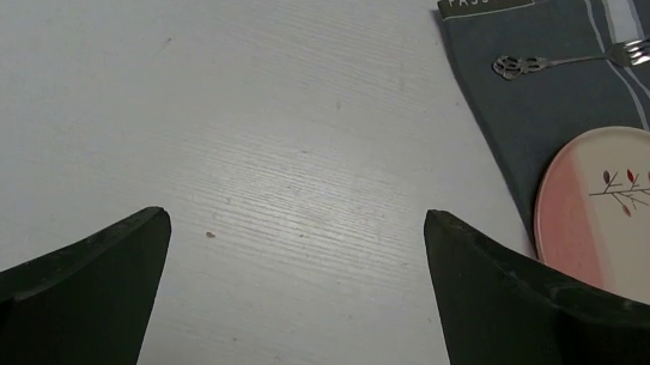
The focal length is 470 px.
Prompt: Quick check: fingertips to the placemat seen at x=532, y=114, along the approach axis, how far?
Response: 23.4 cm.

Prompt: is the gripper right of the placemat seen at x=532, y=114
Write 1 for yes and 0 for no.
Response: 0

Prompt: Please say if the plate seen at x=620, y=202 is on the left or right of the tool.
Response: Right.

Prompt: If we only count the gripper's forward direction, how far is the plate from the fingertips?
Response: 16.4 cm.

